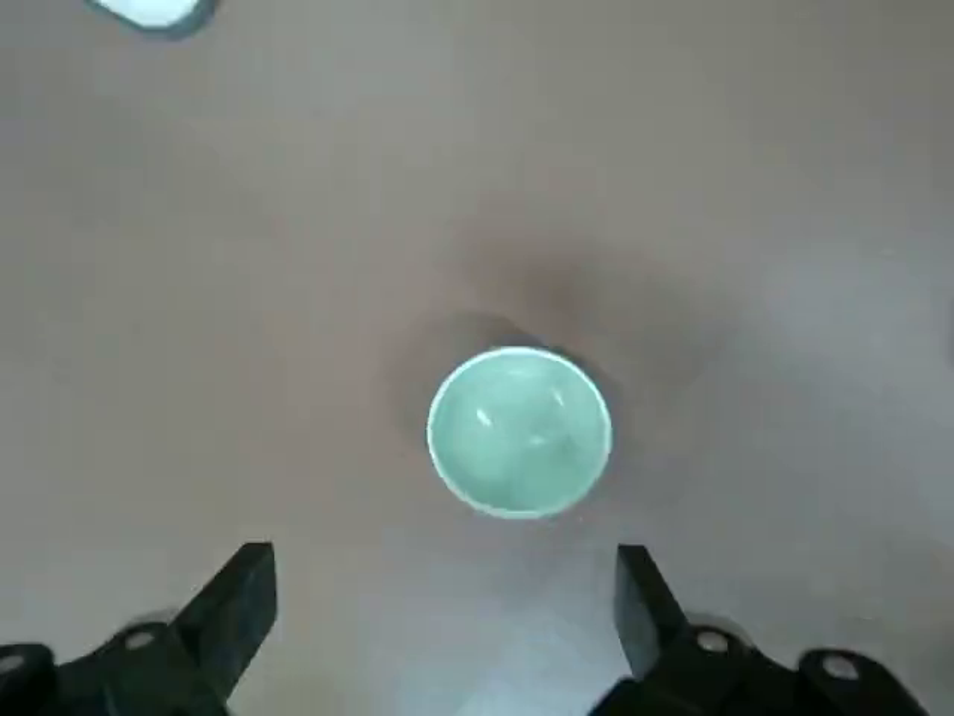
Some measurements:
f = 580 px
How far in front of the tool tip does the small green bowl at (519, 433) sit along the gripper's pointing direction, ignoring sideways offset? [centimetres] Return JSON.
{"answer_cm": 26.3}

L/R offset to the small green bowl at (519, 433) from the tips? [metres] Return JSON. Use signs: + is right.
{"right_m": 0.033}

